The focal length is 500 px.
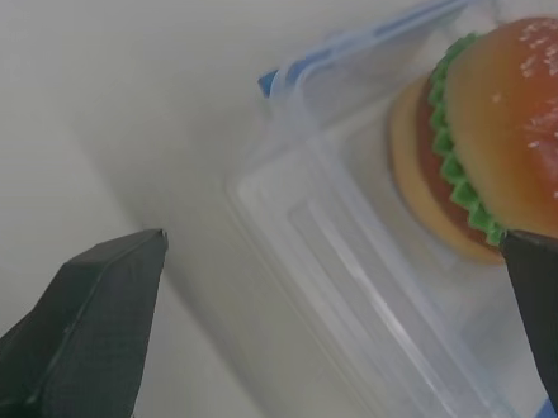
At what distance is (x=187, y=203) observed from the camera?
17.9 cm

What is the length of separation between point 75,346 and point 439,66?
0.613ft

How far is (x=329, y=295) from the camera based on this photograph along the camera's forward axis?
0.185 m

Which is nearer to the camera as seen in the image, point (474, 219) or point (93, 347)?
point (93, 347)

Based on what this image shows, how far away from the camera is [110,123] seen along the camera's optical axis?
0.587 ft

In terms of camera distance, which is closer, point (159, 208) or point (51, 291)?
point (51, 291)

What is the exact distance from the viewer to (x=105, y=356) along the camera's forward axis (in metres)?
0.073

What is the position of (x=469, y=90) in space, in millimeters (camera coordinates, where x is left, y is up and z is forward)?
(-74, 46, 189)

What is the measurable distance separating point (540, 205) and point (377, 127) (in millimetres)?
76

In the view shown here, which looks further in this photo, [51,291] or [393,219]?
[393,219]

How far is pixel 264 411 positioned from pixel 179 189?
0.265ft

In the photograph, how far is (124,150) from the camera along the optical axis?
17.7 centimetres

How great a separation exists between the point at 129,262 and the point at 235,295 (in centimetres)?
9.2

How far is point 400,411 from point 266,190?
95mm

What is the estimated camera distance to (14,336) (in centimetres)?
6.5

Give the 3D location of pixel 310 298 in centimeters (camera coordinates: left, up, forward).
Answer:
(-1.1, -3.3, 18.3)

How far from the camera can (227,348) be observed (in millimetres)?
167

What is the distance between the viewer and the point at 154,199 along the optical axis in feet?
0.575

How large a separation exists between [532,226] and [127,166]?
5.88 inches

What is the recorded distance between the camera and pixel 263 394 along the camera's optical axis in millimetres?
166

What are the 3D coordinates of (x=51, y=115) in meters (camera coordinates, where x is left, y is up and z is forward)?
(0.077, 0.032, 0.173)
